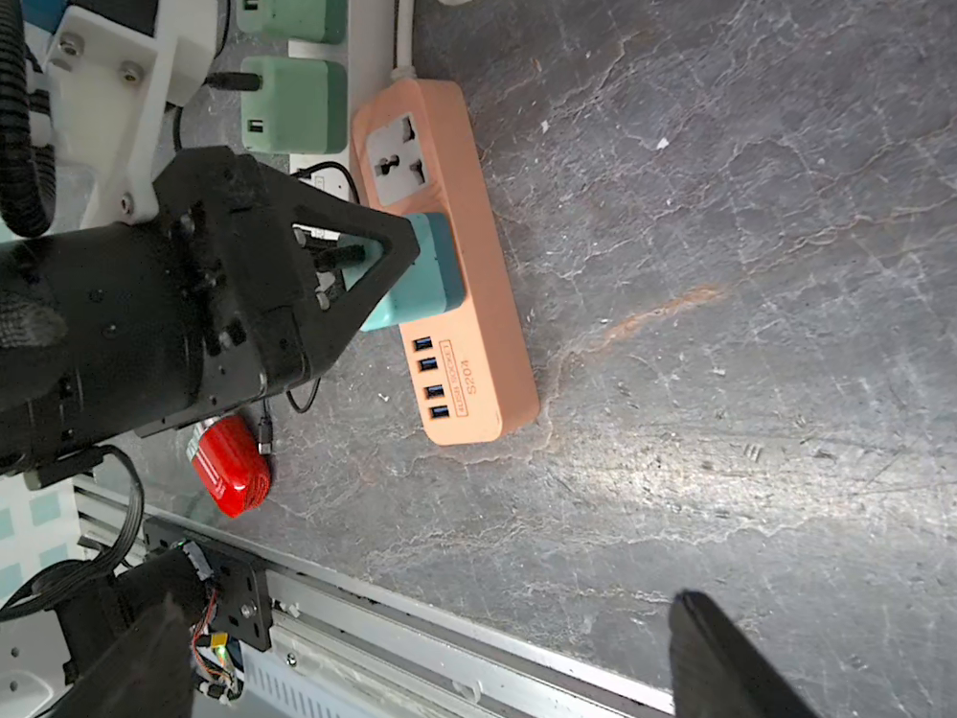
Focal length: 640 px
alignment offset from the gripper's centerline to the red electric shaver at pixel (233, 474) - left 13.8 cm, down 22.3 cm
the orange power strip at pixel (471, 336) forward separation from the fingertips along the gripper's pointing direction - 18.8 cm
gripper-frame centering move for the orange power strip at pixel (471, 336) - right 2.0 cm, down 5.6 cm
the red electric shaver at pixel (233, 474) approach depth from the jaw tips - 29.4 cm
